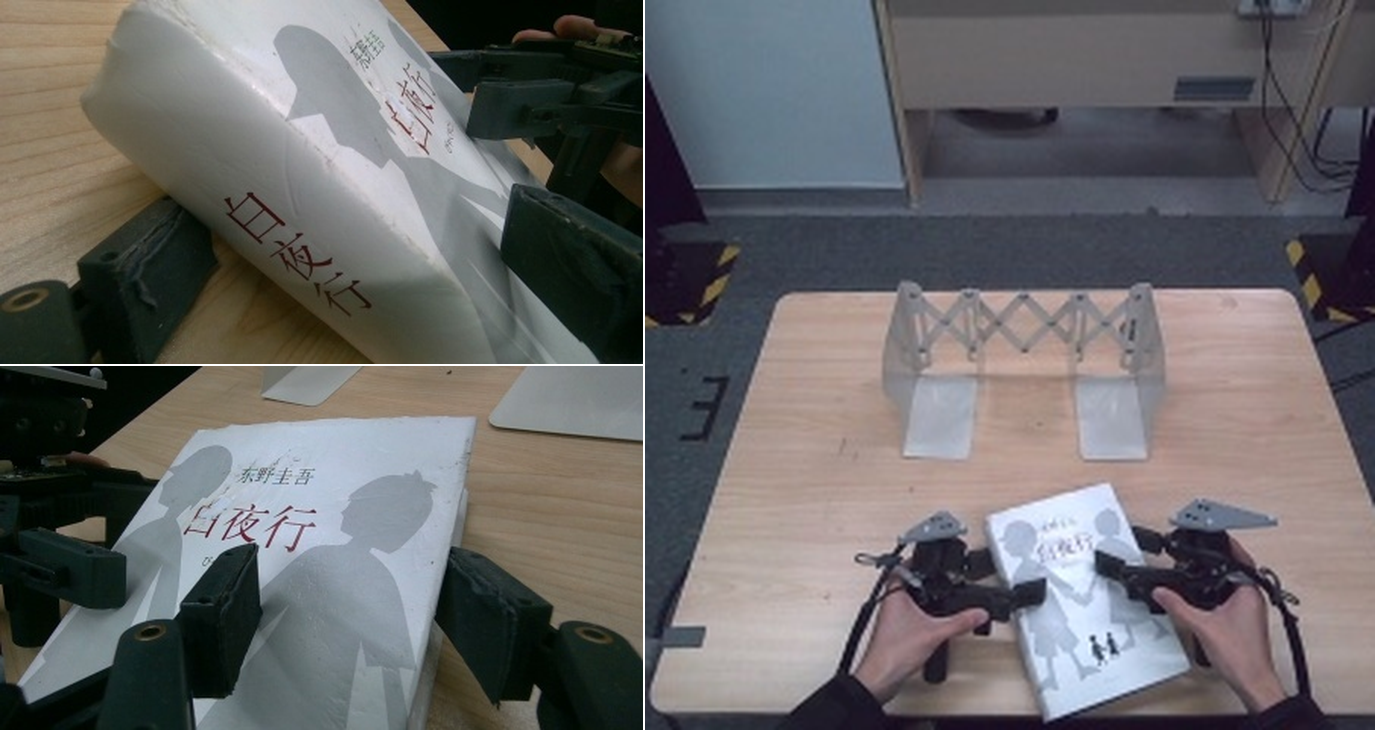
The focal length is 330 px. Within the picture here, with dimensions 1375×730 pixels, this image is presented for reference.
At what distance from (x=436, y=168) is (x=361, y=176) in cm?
3.6

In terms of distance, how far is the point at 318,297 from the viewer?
0.243ft

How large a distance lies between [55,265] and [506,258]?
0.379 ft

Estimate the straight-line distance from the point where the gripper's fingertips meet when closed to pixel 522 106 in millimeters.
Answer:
83

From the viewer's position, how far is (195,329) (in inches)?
3.49

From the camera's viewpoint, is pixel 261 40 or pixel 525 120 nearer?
pixel 261 40

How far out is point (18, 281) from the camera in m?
0.073

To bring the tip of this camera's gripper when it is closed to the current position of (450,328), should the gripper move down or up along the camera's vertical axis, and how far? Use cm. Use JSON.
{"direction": "down", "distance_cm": 2.5}

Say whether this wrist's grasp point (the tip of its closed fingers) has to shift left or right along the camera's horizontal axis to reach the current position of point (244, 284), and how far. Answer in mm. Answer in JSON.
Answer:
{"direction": "left", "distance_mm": 34}

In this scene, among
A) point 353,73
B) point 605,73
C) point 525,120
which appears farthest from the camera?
point 605,73

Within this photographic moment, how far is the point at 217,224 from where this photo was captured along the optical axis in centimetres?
7.1

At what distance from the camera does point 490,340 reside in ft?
0.247

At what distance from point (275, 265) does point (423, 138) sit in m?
0.057

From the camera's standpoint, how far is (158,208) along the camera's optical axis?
0.073m

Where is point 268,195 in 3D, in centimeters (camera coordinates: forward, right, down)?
(6.3, -1.0, 0.2)

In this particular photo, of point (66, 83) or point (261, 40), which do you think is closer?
point (261, 40)

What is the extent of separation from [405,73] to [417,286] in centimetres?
7.6

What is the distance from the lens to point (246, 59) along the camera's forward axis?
0.198 ft

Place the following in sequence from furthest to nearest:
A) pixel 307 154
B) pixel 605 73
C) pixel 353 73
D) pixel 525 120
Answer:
pixel 605 73 > pixel 525 120 > pixel 353 73 > pixel 307 154

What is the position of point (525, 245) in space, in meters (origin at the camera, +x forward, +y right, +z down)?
(0.082, 0.051, 0.016)

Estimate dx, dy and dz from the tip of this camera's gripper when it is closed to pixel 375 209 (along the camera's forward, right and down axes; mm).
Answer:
(-49, 1, -2)

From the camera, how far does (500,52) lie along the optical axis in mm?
194

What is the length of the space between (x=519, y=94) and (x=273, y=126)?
4.45 inches

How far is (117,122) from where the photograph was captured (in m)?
0.063

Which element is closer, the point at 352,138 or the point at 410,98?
the point at 352,138

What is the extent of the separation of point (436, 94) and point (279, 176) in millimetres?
93

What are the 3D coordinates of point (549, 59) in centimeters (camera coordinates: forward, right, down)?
(18.4, 12.8, -6.9)
